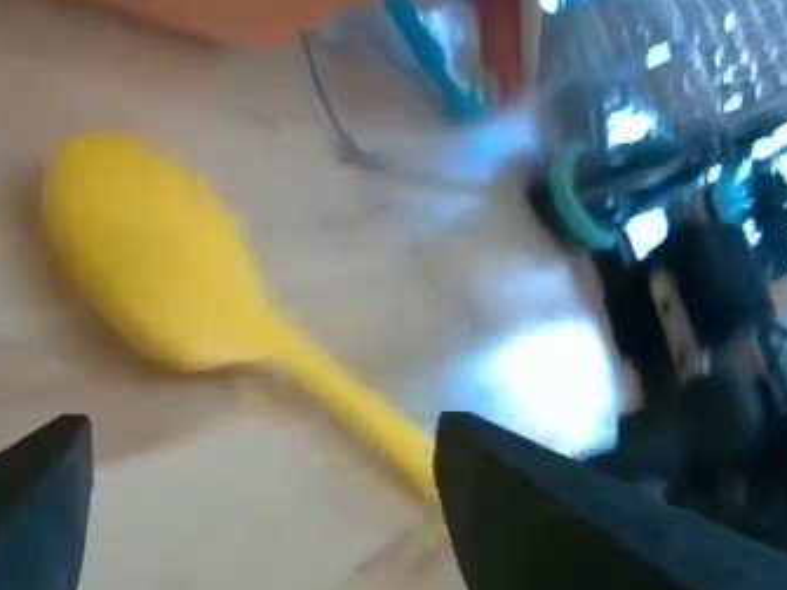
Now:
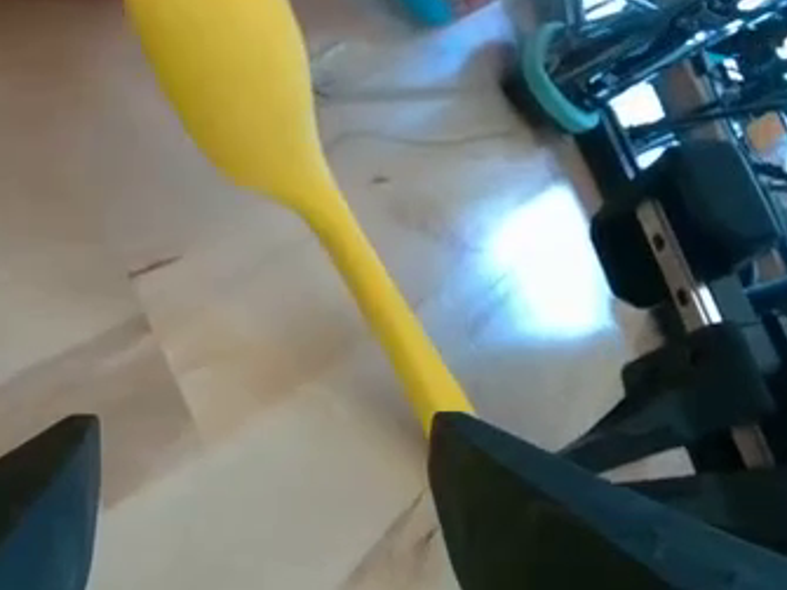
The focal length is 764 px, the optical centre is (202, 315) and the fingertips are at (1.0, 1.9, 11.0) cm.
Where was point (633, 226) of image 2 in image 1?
[642, 291]
